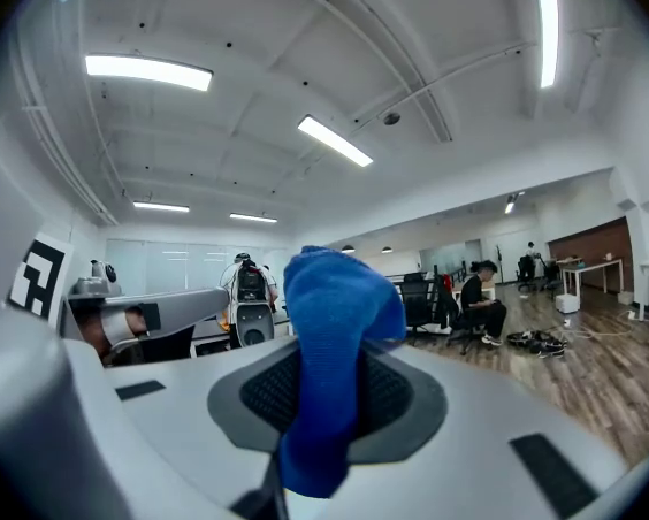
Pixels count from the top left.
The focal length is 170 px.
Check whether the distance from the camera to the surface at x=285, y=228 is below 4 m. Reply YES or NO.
NO

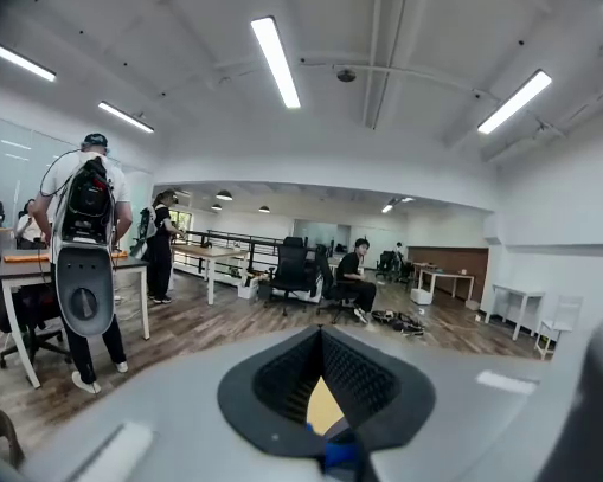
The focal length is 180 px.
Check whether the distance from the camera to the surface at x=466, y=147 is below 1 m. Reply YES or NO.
NO

